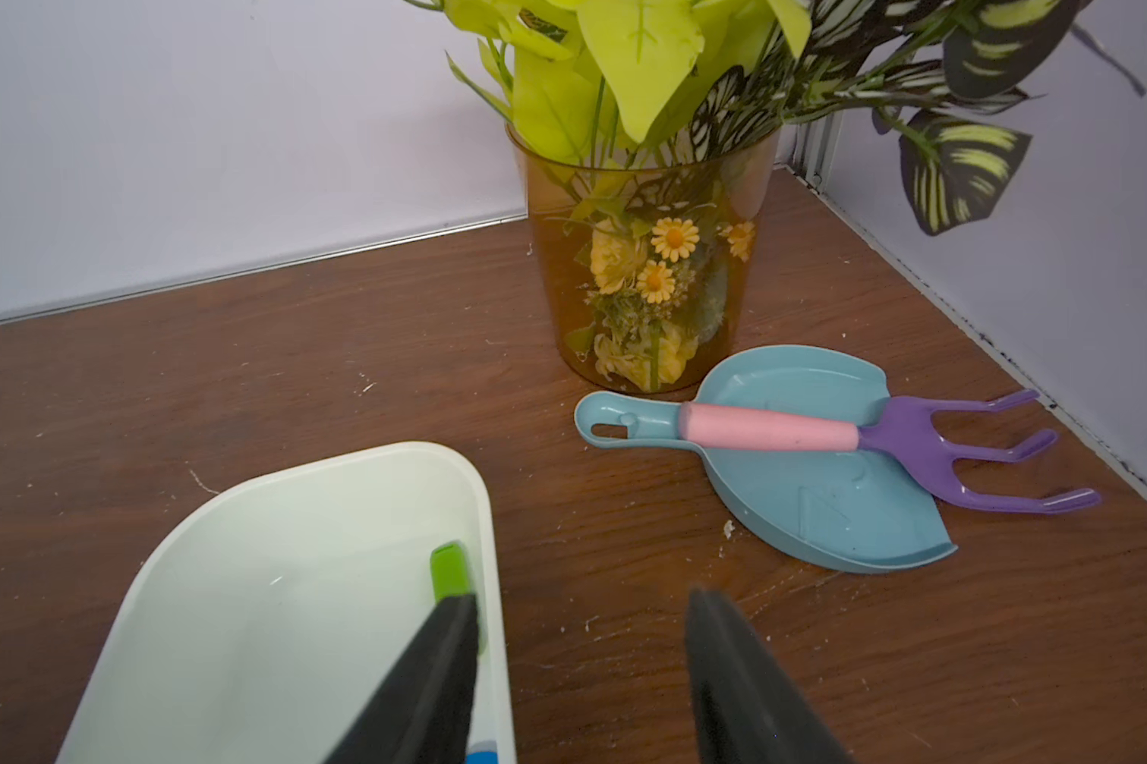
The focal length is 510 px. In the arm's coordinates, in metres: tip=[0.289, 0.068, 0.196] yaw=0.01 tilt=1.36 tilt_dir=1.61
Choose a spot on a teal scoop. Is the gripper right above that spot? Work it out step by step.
Teal scoop: pixel (825, 507)
Spot straight below the gripper: below the image
Error right in the image ≈ 0.128 m
Error up in the image ≈ 0.130 m
Image right, in the arm's axes = (cos(yaw), sin(yaw)) = (cos(0.01), sin(0.01)) = (1.000, 0.010)
Image up, in the arm's axes = (-sin(yaw), cos(yaw)) = (-0.010, 1.000)
Move = error right × image right + error up × image up = 0.128 × (1.000, 0.010) + 0.130 × (-0.010, 1.000) = (0.127, 0.131) m
Target = tip + move = (0.289, 0.068) + (0.127, 0.131) = (0.416, 0.199) m
Length of the move = √(0.127² + 0.131²) = 0.182 m
Lined up (within 0.02 m)? 0.182 ≥ 0.02, so no
